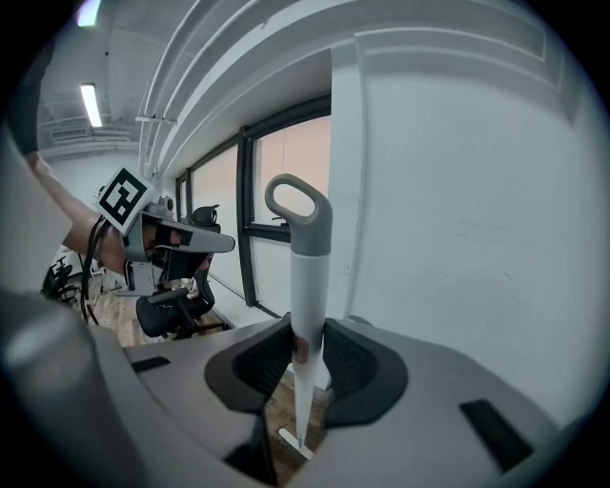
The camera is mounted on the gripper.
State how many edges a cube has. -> A cube has twelve edges.
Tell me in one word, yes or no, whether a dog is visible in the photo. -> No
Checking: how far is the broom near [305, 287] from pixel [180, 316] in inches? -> 41.0
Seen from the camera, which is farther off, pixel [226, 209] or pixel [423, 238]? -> pixel [226, 209]
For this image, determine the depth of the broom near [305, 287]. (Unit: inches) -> 3.3
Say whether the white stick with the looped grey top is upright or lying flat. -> It is upright.
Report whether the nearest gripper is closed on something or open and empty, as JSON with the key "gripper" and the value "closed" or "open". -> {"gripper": "closed"}
